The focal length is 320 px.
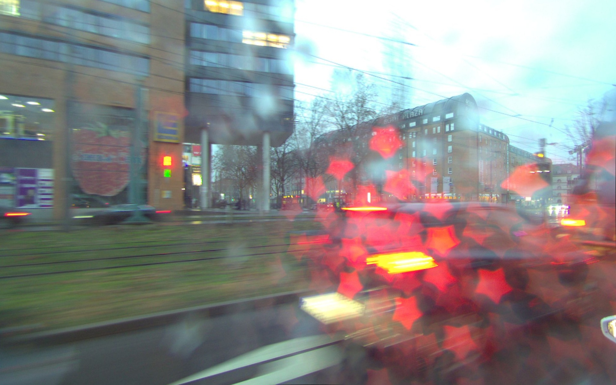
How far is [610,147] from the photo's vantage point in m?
7.80

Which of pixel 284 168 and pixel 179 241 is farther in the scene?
pixel 284 168

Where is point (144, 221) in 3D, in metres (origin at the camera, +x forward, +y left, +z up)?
(15.72, 8.24, -1.29)

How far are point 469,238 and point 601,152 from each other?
25.2ft

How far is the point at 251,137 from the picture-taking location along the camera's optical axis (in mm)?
45740

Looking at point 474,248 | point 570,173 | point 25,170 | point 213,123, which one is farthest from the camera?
point 213,123

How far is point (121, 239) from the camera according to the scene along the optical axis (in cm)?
1202

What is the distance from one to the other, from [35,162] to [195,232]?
23705 mm

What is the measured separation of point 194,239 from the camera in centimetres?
1206

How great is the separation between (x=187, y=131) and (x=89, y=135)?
1265 centimetres

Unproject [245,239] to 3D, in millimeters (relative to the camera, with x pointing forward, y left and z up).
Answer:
(12375, 2525, -1676)

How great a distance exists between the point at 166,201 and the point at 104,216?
15.5 meters

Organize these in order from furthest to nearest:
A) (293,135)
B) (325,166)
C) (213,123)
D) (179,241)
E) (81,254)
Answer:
(293,135)
(325,166)
(213,123)
(179,241)
(81,254)

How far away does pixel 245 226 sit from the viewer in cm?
1729

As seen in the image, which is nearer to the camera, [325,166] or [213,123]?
[213,123]

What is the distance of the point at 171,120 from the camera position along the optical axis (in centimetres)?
3305

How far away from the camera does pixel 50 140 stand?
2861 centimetres

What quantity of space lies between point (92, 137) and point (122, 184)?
497 cm

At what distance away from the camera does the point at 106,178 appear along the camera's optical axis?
30.6 m

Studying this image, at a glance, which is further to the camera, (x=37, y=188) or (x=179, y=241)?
(x=37, y=188)

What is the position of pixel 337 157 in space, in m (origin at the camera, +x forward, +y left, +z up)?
(41.93, -3.57, 4.74)

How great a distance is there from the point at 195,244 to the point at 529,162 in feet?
54.7

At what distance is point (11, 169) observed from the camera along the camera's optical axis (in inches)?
1079
